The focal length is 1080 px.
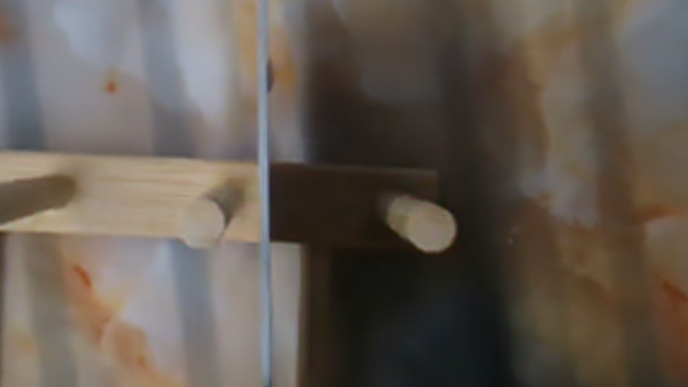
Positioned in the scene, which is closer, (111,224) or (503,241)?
(111,224)

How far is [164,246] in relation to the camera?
0.980ft

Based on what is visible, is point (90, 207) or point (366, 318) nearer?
point (90, 207)

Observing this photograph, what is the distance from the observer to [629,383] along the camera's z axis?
0.308 m

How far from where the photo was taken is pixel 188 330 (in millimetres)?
300

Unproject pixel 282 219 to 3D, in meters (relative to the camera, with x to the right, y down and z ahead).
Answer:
(-0.016, 0.007, 0.284)

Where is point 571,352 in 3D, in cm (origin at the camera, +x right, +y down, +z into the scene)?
(6.3, 4.4, 30.6)

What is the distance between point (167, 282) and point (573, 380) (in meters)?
0.115

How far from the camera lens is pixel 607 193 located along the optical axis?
0.305m

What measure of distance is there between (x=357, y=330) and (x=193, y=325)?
45 mm

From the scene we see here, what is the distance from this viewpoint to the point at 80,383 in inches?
11.77

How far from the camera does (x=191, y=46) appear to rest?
0.297 m

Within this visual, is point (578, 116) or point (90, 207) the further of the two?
point (578, 116)

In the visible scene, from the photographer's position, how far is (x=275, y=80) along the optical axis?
0.979 feet

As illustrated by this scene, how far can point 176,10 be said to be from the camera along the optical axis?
0.296 meters

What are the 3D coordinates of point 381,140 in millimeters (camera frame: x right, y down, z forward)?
(10, -15, 301)

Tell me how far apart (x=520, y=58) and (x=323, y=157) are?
2.40 inches

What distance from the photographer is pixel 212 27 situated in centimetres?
29.7

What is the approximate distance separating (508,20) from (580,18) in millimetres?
20

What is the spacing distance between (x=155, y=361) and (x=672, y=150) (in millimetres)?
154

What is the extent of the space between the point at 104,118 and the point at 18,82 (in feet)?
0.085
